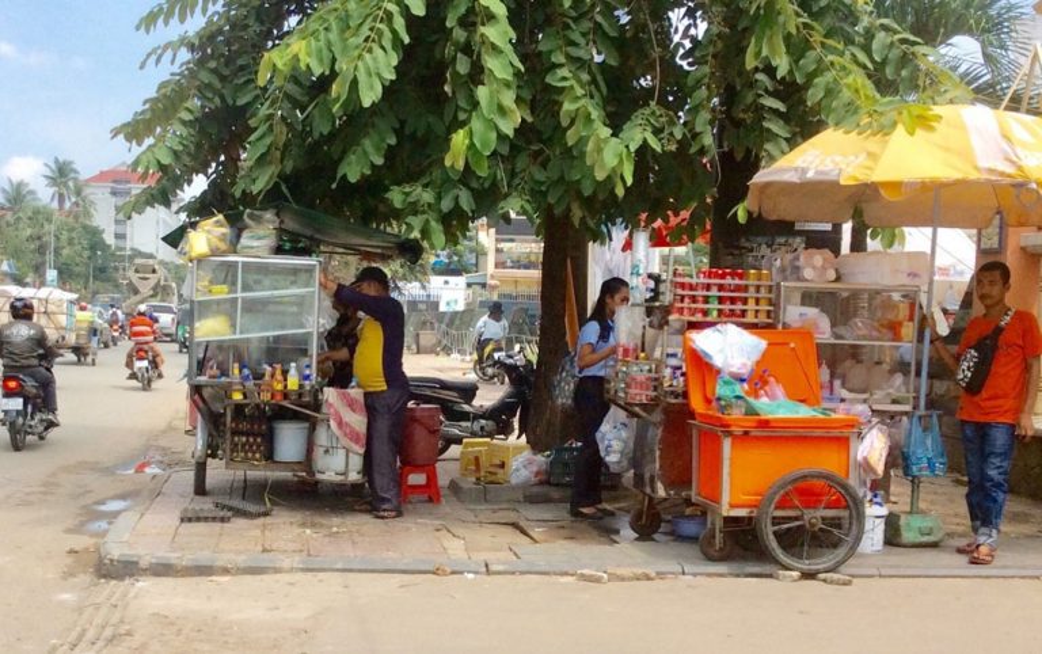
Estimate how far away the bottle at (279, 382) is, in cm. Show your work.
Endpoints: (278, 363), (278, 401)
Physical span ≈ 28.8 cm
Apparent span = 401 − 363 = 38 px
Focal length ≈ 1070 px
Distance = focal length × physical span ÷ apparent span = 1070 × 28.8 ÷ 38 = 810.9 cm
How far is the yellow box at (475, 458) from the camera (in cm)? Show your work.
Endpoints: (477, 438), (466, 478)
Physical span ≈ 38.2 cm
Apparent span = √((477 − 466)² + (478 − 438)²) = 41 px
Distance = focal length × physical span ÷ apparent span = 1070 × 38.2 ÷ 41 = 996.9 cm
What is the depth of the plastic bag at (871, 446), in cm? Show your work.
Endpoints: (880, 422), (867, 478)
Physical span ≈ 38.0 cm
Apparent span = √((880 − 867)² + (478 − 422)²) = 57 px
Distance = focal length × physical span ÷ apparent span = 1070 × 38.0 ÷ 57 = 713.3 cm
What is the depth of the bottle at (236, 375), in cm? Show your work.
Endpoints: (237, 362), (237, 400)
Physical span ≈ 29.1 cm
Apparent span = 400 − 362 = 38 px
Distance = focal length × physical span ÷ apparent span = 1070 × 29.1 ÷ 38 = 819.4 cm
